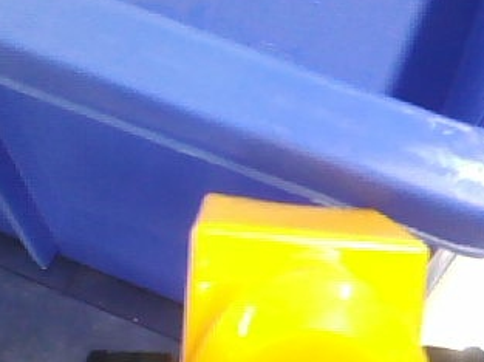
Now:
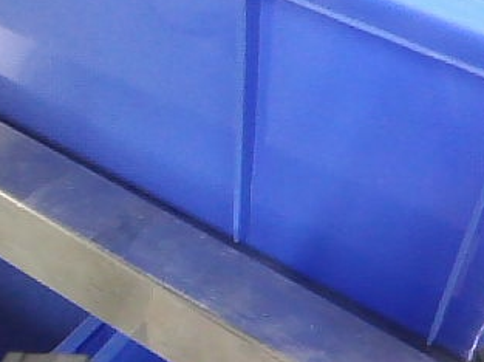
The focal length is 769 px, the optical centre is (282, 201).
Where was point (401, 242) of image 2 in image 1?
hidden
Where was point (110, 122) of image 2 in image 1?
out of view
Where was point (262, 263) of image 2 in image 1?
[77, 297]
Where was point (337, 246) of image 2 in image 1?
[161, 280]
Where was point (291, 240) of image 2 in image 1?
[106, 270]
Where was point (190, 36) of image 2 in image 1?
out of view
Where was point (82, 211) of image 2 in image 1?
out of view
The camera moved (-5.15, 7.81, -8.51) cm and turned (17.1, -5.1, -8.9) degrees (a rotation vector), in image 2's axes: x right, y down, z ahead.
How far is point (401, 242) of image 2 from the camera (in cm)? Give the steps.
In image 1: hidden, so can't triangulate
Depth ≈ 30.9 cm
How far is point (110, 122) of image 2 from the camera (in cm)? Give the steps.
In image 1: out of view, so can't triangulate
Depth ≈ 36.9 cm
